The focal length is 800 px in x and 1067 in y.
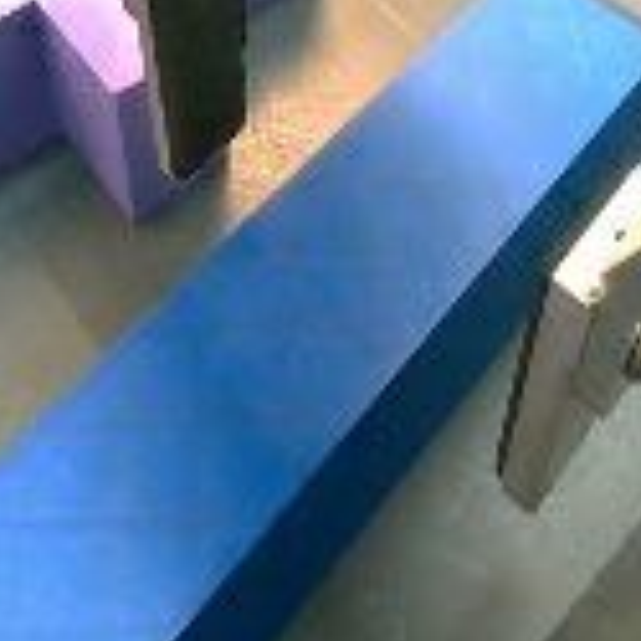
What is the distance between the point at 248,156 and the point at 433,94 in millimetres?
60

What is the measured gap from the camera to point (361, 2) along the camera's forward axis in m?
0.246

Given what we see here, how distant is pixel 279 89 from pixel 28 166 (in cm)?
6.8

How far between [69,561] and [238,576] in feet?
0.082

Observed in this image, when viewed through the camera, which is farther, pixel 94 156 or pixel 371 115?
pixel 94 156

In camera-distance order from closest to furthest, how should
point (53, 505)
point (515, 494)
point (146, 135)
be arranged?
point (53, 505) → point (515, 494) → point (146, 135)

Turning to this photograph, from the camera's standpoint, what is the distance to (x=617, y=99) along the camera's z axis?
171mm

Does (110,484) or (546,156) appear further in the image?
(546,156)

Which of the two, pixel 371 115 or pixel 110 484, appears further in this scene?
pixel 371 115

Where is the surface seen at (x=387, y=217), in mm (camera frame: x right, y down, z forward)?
(12, -14, 152)

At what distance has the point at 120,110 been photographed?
179mm

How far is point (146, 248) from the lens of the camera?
19.5 centimetres

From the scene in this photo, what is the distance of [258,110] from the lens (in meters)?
0.221

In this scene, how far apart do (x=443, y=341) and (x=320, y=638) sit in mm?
48

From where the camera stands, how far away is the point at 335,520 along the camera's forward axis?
14.3 cm

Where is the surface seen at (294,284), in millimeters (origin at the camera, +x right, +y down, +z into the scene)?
(-5, -4, 143)

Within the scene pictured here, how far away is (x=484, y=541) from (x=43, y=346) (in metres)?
0.102

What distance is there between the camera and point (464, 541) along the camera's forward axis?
0.160 metres

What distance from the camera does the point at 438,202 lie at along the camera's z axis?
154 millimetres

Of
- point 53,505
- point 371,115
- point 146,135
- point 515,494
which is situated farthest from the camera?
point 146,135

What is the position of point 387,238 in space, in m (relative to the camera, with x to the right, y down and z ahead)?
(0.012, -0.011, 0.149)

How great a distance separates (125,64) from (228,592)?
10.0 cm

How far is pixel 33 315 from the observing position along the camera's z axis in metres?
0.184
